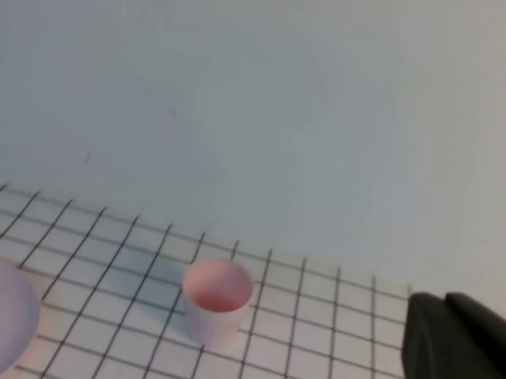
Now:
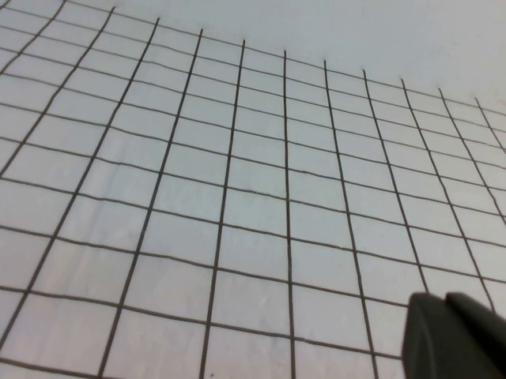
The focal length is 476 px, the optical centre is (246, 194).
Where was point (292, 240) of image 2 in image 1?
out of view
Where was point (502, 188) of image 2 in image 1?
out of view
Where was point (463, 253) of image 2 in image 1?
out of view
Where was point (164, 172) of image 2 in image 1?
out of view
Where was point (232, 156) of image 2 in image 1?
out of view
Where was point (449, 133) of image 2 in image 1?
out of view
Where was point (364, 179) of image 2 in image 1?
out of view
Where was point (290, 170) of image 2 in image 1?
out of view
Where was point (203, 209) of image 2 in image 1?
out of view
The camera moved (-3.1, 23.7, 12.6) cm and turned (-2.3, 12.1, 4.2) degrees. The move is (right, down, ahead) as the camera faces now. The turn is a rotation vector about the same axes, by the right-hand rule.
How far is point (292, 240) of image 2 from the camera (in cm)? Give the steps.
Match in image 1: out of view, so can't triangulate
Estimated depth ≈ 30.3 cm
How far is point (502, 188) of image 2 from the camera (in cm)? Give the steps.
Match in image 1: out of view, so can't triangulate
Estimated depth ≈ 40.3 cm
